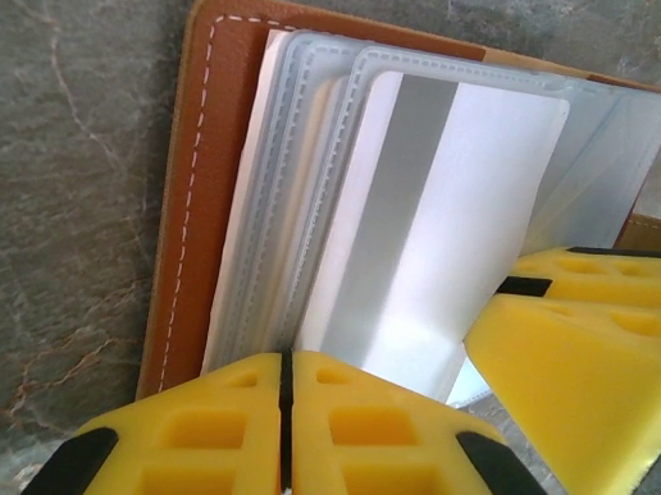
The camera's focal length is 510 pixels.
> How much do the fingers need to go left or right to get in line with the white credit card at (447, 161)?
[1] left: 3 centimetres
[2] right: 3 centimetres
2
> Would the white credit card at (447, 161) remain out ahead of the end effector after it moves 2.9 centimetres forward?
[1] No
[2] Yes
1
> What vertical correction in the tool frame aligns the tool tip with the white credit card at (447, 161)?
[1] down: 4 centimetres
[2] up: 4 centimetres
2
